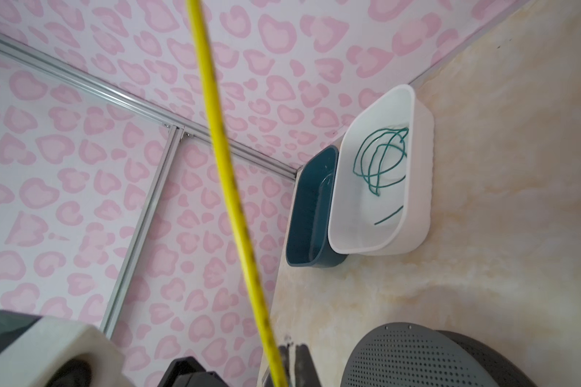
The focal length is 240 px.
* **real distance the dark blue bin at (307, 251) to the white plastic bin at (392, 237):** 30.2 cm
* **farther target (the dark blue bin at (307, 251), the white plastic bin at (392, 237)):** The dark blue bin
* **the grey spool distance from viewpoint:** 23.6 cm
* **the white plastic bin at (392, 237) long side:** 25.0 cm
